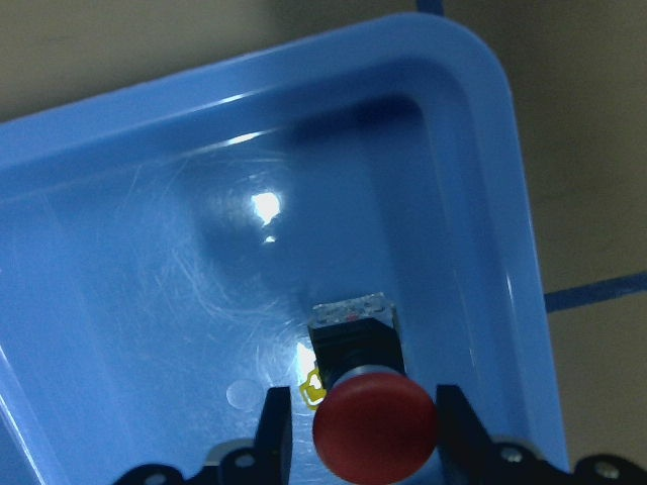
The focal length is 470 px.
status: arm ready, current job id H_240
Which is the more distant of the spot seen at 374,424 and the point at 391,62?
the point at 391,62

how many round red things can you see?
there's one round red thing.

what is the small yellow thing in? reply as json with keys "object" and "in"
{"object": "small yellow thing", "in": "tray"}

depth of the blue tray seen at 151,252
[m] No need to be exact.
0.21 metres

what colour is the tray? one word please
blue

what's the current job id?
the current job id is H_240.

Give the depth of the point at 360,117 relative to the camera. [m] No need to be exact.
0.19 metres

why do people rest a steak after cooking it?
so it keeps its juices

